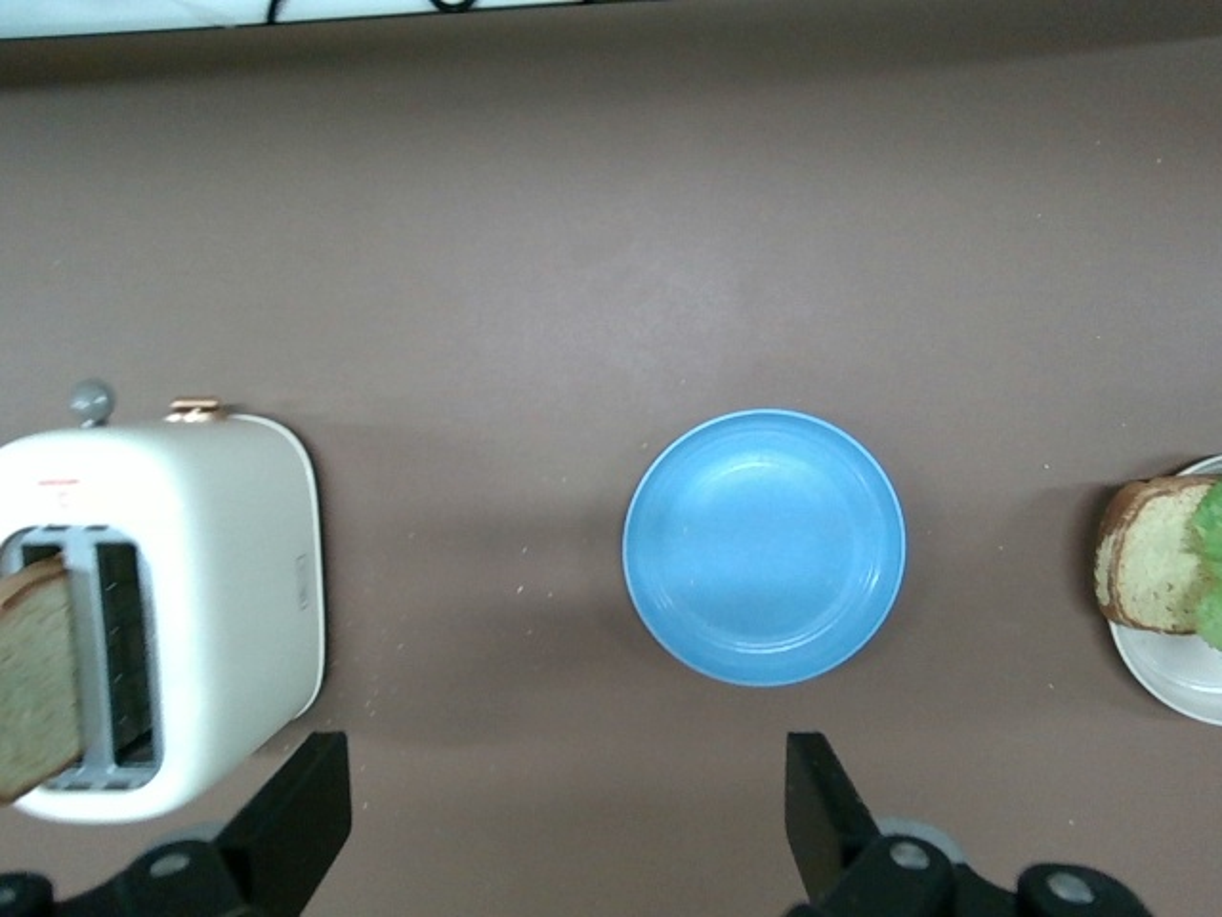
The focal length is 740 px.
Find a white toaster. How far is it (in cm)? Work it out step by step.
Pixel: (172, 593)
Edges: (152, 424), (178, 807)
Size in pixels = √((178 − 152)² + (807 − 424)²) = 384 px
Physical size ≈ 21.7 cm
Distance from the camera = focal length × physical size / size in pixels = 740 × 21.7 / 384 = 41.8 cm
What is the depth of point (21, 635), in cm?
37.1
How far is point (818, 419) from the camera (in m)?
0.535
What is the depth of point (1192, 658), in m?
0.532
